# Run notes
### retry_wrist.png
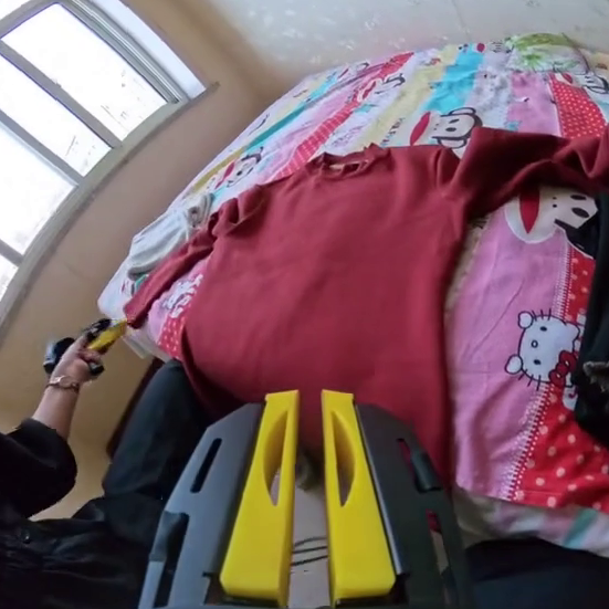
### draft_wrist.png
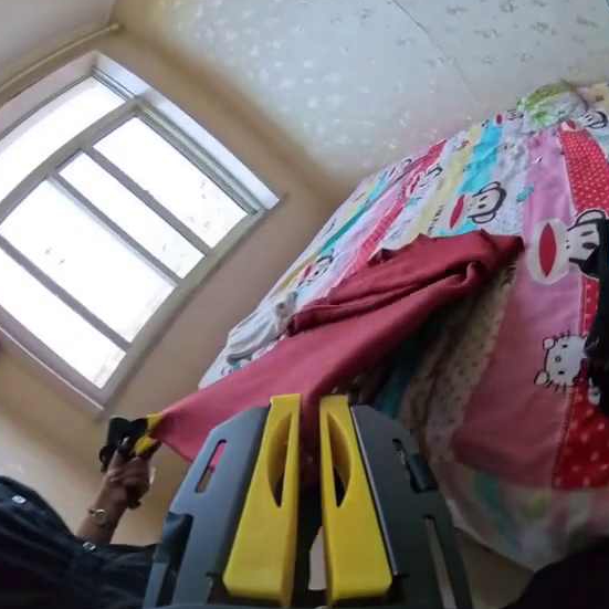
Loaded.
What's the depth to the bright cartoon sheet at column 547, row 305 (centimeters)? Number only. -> 36.4
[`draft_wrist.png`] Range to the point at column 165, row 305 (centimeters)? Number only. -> 188.9
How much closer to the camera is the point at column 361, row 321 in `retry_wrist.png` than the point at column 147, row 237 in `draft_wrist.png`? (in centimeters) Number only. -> 158.9
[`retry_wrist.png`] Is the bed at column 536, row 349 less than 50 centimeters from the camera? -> yes
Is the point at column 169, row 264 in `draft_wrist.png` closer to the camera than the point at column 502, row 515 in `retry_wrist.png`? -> no
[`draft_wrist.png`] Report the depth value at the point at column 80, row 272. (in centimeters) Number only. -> 171.5
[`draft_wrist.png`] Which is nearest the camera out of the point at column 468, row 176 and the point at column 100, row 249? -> point at column 468, row 176
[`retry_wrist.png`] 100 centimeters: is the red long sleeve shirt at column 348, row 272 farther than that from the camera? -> no
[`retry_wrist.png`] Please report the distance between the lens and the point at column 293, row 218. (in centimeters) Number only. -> 60.7
